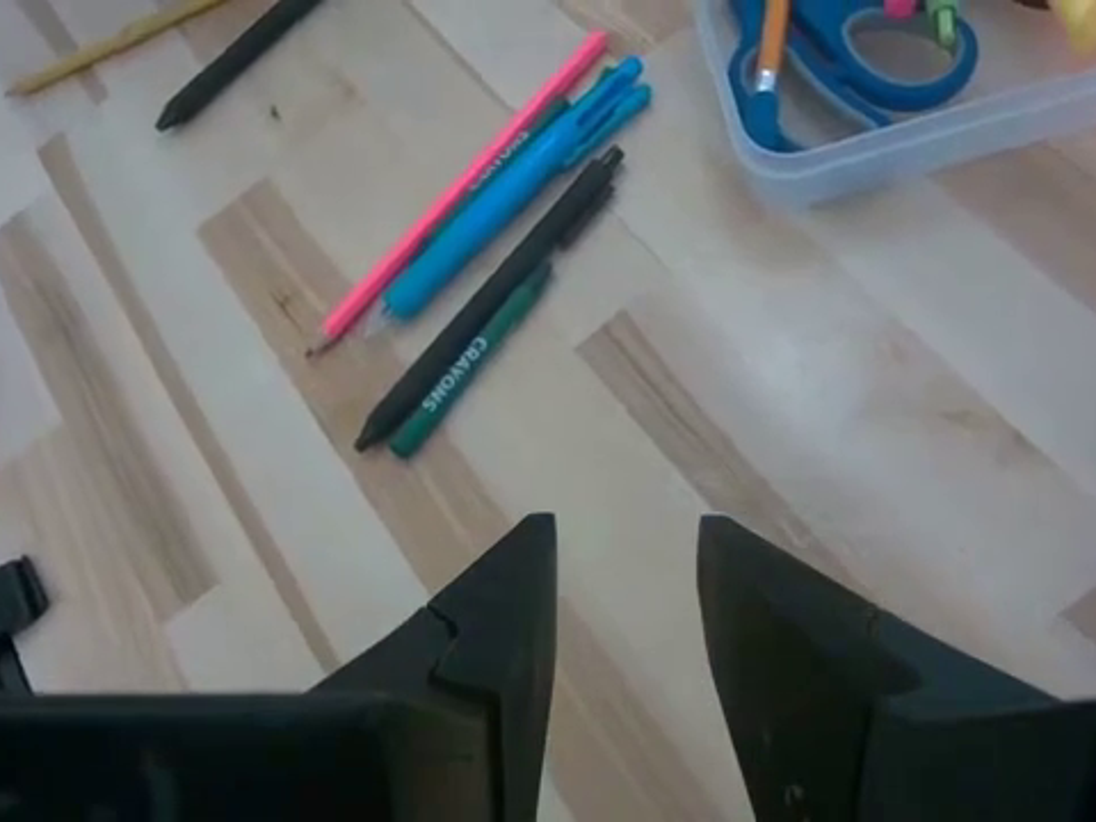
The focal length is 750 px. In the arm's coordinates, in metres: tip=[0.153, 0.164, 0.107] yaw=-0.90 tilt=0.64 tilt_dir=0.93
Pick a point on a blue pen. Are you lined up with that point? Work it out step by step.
Blue pen: at (617, 99)
Spot straight below the gripper: (668, 580)
Gap right in the image ≈ -0.013 m
Gap up in the image ≈ 0.175 m
Image right, in the arm's axes = (cos(yaw), sin(yaw)) = (cos(-0.90), sin(-0.90)) = (0.622, -0.783)
Image up, in the arm's axes = (-sin(yaw), cos(yaw)) = (0.783, 0.622)
Move = gap right · image right + gap up · image up = -0.013 · (0.622, -0.783) + 0.175 · (0.783, 0.622) = (0.129, 0.119) m
Target = tip + move = (0.153, 0.164) + (0.129, 0.119) = (0.282, 0.283) m
Distance to move = √(0.129² + 0.119²) = 0.176 m
Lined up (within 0.02 m)? 0.176 ≥ 0.02, so no
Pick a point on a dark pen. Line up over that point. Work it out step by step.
Dark pen: at (571, 213)
Spot straight below the gripper: (668, 580)
Gap right in the image ≈ -0.031 m
Gap up in the image ≈ 0.130 m
Image right, in the arm's axes = (cos(yaw), sin(yaw)) = (cos(-0.90), sin(-0.90)) = (0.622, -0.783)
Image up, in the arm's axes = (-sin(yaw), cos(yaw)) = (0.783, 0.622)
Move = gap right · image right + gap up · image up = -0.031 · (0.622, -0.783) + 0.130 · (0.783, 0.622) = (0.083, 0.105) m
Target = tip + move = (0.153, 0.164) + (0.083, 0.105) = (0.236, 0.269) m
Distance to move = √(0.083² + 0.105²) = 0.134 m
Lined up before moving (within 0.02 m)? 0.134 ≥ 0.02, so no
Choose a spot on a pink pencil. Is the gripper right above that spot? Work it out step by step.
Pink pencil: at (375, 284)
Spot straight below the gripper: (668, 580)
Gap right in the image ≈ -0.106 m
Gap up in the image ≈ 0.110 m
Image right, in the arm's axes = (cos(yaw), sin(yaw)) = (cos(-0.90), sin(-0.90)) = (0.622, -0.783)
Image up, in the arm's axes = (-sin(yaw), cos(yaw)) = (0.783, 0.622)
Move = gap right · image right + gap up · image up = -0.106 · (0.622, -0.783) + 0.110 · (0.783, 0.622) = (0.020, 0.151) m
Target = tip + move = (0.153, 0.164) + (0.020, 0.151) = (0.173, 0.315) m
Distance to move = √(0.020² + 0.151²) = 0.152 m
Lined up (within 0.02 m)? 0.152 ≥ 0.02, so no
